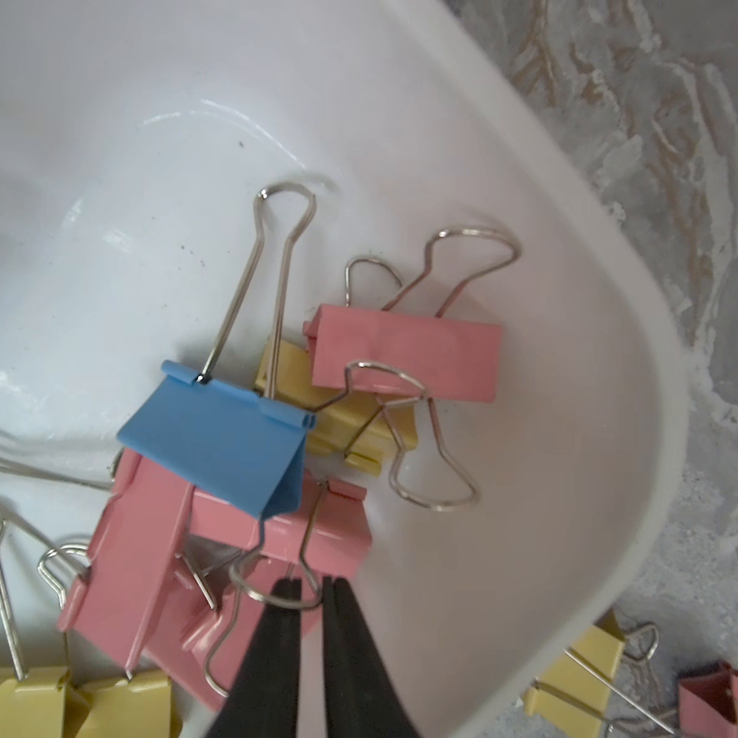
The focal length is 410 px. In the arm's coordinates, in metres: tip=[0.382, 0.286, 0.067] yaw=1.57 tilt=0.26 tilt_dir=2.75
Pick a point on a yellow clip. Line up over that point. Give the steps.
Yellow clip: pixel (341, 421)
Spot straight below the gripper: (310, 542)
Error right in the image ≈ 0.009 m
Error up in the image ≈ 0.031 m
Image right, in the arm's axes = (cos(yaw), sin(yaw)) = (cos(1.57), sin(1.57)) = (0.001, 1.000)
Image up, in the arm's axes = (-sin(yaw), cos(yaw)) = (-1.000, 0.001)
Move = error right × image right + error up × image up = 0.009 × (0.001, 1.000) + 0.031 × (-1.000, 0.001) = (-0.031, 0.009) m
Target = tip + move = (0.382, 0.286) + (-0.031, 0.009) = (0.351, 0.295) m
Length of the move = √((-0.031)² + 0.009²) = 0.032 m
Lined up to begin with (within 0.02 m)? 0.032 ≥ 0.02, so no
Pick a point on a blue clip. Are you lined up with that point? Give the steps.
Blue clip: pixel (226, 436)
Spot straight below the gripper: (310, 542)
Error right in the image ≈ -0.022 m
Error up in the image ≈ 0.030 m
Image right, in the arm's axes = (cos(yaw), sin(yaw)) = (cos(1.57), sin(1.57)) = (0.001, 1.000)
Image up, in the arm's axes = (-sin(yaw), cos(yaw)) = (-1.000, 0.001)
Move = error right × image right + error up × image up = -0.022 × (0.001, 1.000) + 0.030 × (-1.000, 0.001) = (-0.030, -0.022) m
Target = tip + move = (0.382, 0.286) + (-0.030, -0.022) = (0.352, 0.264) m
Length of the move = √((-0.030)² + (-0.022)²) = 0.037 m
Lined up (within 0.02 m)? 0.037 ≥ 0.02, so no
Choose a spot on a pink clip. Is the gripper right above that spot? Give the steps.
Pink clip: pixel (714, 693)
Spot straight below the gripper: (310, 542)
Error right in the image ≈ 0.188 m
Error up in the image ≈ -0.106 m
Image right, in the arm's axes = (cos(yaw), sin(yaw)) = (cos(1.57), sin(1.57)) = (0.001, 1.000)
Image up, in the arm's axes = (-sin(yaw), cos(yaw)) = (-1.000, 0.001)
Move = error right × image right + error up × image up = 0.188 × (0.001, 1.000) + (-0.106) × (-1.000, 0.001) = (0.106, 0.188) m
Target = tip + move = (0.382, 0.286) + (0.106, 0.188) = (0.488, 0.474) m
Length of the move = √(0.106² + 0.188²) = 0.216 m
Lined up (within 0.02 m)? 0.216 ≥ 0.02, so no
